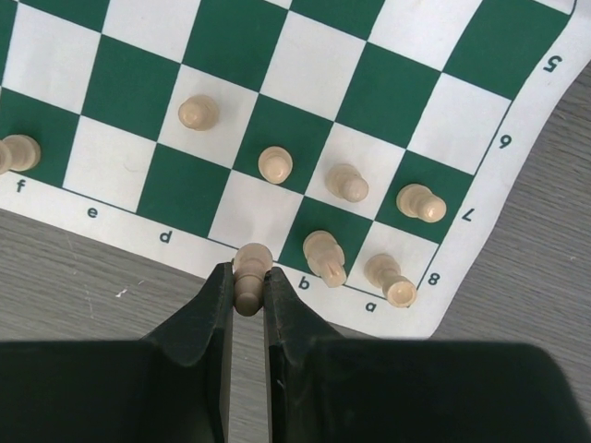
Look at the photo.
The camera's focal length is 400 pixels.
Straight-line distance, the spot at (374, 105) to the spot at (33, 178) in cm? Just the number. 16.5
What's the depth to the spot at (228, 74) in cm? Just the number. 17.8
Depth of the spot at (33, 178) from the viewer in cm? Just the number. 18.0
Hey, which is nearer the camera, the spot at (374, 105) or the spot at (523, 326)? spot at (374, 105)
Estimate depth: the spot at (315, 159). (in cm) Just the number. 19.2
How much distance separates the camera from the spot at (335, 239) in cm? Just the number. 19.7
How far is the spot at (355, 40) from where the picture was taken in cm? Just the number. 18.0
